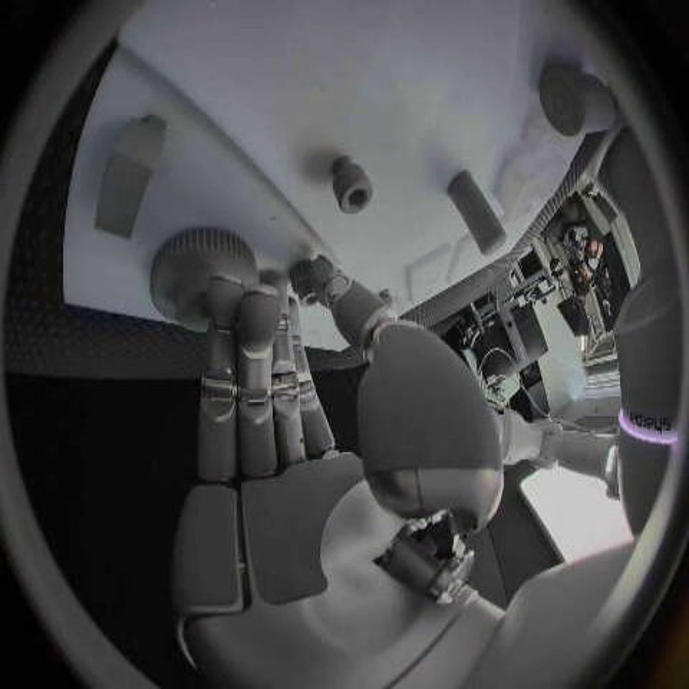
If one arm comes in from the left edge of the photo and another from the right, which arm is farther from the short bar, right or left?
left
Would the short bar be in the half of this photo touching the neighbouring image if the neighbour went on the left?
no
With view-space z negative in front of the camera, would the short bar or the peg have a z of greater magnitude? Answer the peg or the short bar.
the short bar
